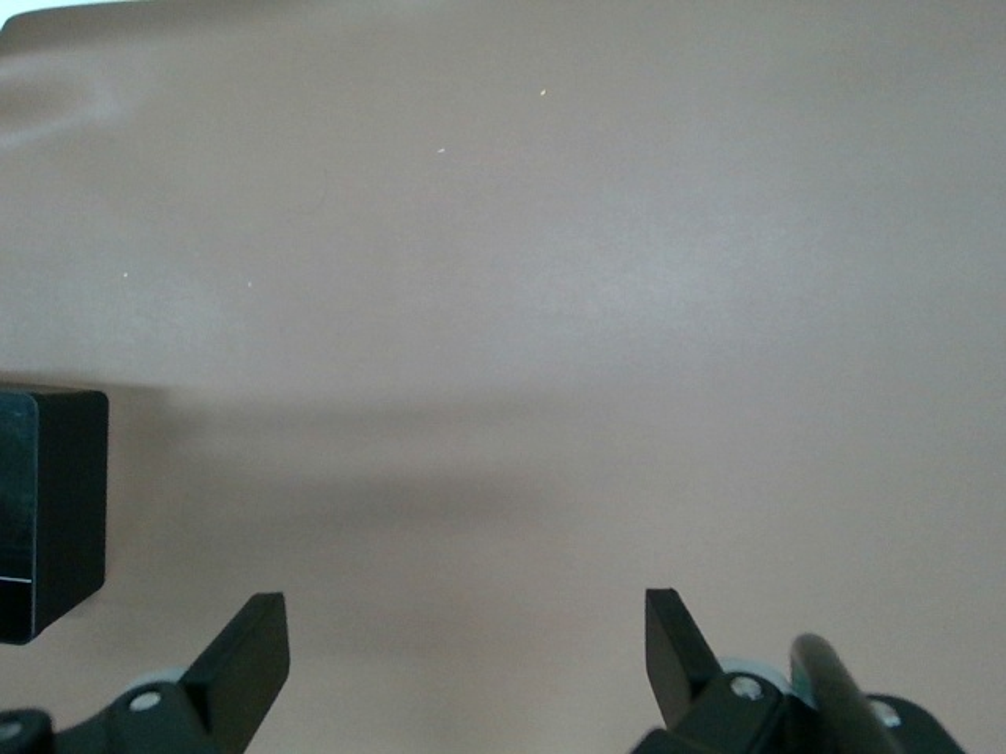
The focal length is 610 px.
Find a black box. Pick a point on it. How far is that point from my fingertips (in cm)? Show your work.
Where the fingertips would meet: at (466, 600), depth ~ 16.4 cm
Black box: at (54, 428), depth ~ 56.3 cm
Forward = object depth - fingertip depth = 56.3 - 16.4 = 39.9 cm
Right of the fingertips ~ -41.3 cm
Down from the fingertips ~ -1.4 cm
Straight-line distance = sqrt(forward**2 + right**2 + down**2) = sqrt(39.9**2 + (-41.3)**2 + (-1.4)**2) = 57.4 cm
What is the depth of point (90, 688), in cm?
67.9
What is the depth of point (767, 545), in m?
0.60
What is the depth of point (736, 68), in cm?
57.5
